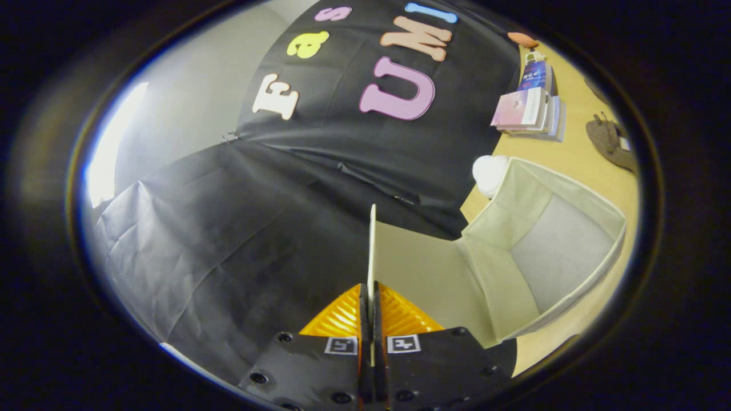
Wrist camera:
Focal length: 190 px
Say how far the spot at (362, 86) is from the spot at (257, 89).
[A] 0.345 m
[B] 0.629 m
[B] 0.629 m

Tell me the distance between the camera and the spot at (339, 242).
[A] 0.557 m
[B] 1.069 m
[A] 0.557 m

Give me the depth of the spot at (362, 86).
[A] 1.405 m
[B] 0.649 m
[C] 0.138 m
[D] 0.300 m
[B] 0.649 m

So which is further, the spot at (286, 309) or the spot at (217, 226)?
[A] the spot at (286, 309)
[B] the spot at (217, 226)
[B] the spot at (217, 226)

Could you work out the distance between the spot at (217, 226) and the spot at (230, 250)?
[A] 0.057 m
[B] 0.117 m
[B] 0.117 m

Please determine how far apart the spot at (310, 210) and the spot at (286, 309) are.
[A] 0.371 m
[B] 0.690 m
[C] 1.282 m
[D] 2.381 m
[A] 0.371 m

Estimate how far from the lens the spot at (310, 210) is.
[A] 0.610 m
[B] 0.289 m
[A] 0.610 m

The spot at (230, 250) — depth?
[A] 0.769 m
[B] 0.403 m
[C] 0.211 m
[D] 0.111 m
[B] 0.403 m

